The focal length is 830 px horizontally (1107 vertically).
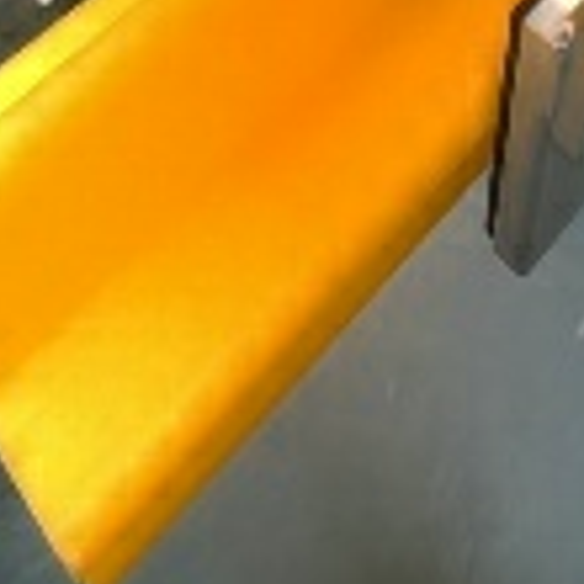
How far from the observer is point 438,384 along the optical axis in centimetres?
30.7

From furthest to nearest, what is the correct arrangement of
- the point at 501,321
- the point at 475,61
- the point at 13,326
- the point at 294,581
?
the point at 501,321 → the point at 294,581 → the point at 475,61 → the point at 13,326

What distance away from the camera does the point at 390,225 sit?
13.7cm

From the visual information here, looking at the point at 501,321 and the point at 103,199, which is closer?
the point at 103,199

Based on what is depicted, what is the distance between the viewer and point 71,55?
0.127 metres

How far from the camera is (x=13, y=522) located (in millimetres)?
294

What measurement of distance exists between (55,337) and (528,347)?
0.224m

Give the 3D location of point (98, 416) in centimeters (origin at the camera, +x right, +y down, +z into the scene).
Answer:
(-2.8, 1.3, 12.3)

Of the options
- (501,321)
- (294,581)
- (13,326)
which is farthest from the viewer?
(501,321)

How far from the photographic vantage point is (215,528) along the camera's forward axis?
0.289m

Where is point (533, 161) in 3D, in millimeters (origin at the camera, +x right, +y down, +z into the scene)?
(39, -16, 131)

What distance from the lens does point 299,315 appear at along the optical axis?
0.131 m

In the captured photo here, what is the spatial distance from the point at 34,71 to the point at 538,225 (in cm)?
8.3

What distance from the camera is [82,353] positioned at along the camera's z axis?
0.125 metres

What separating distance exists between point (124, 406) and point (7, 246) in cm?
2.4

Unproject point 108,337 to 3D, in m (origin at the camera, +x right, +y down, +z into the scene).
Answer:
(-0.027, 0.005, 0.126)

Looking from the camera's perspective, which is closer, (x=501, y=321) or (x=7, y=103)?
(x=7, y=103)

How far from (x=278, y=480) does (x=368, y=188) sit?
0.562 ft

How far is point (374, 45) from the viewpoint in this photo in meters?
0.142

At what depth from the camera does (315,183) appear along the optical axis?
136mm

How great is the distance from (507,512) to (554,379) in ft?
0.149
